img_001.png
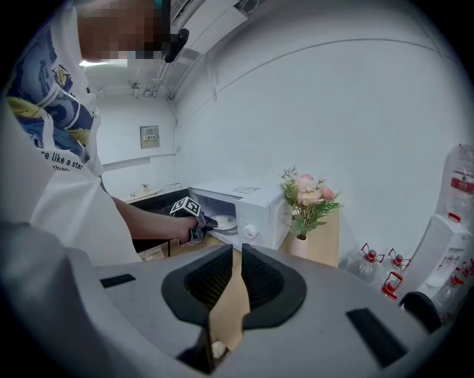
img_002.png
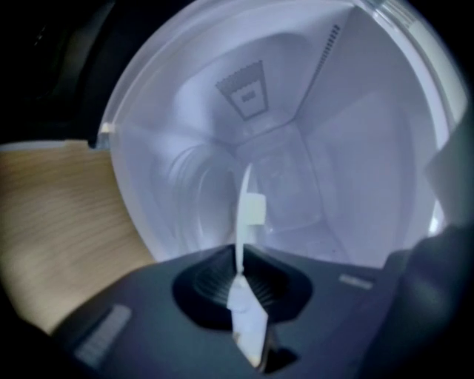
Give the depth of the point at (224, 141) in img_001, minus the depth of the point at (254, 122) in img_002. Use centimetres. 121.4 centimeters
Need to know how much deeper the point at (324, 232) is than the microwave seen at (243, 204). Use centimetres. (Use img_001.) 17.1 centimeters
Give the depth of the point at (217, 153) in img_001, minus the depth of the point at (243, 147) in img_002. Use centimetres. 130.2 centimeters
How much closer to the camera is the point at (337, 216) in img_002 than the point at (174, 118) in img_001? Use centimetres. 226.7 centimeters
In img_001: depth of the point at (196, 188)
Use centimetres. 50.1 centimeters
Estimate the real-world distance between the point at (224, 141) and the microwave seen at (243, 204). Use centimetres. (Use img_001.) 134.6 centimeters
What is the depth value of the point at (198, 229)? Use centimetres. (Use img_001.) 36.2 centimeters
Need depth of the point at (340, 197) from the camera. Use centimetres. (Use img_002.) 17.0 centimeters
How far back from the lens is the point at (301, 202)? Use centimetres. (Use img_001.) 28.5 centimeters
